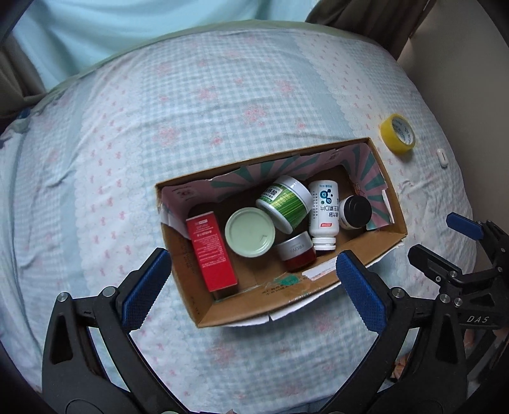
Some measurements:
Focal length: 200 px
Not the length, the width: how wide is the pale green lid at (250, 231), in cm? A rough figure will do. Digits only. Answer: 7
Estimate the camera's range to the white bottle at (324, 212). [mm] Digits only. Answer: 276
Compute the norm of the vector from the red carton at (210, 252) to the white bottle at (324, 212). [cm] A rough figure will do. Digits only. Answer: 17
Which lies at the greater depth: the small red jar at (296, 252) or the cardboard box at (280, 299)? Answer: small red jar
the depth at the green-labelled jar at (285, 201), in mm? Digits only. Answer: 253
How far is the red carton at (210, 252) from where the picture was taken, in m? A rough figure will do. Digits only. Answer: 0.25
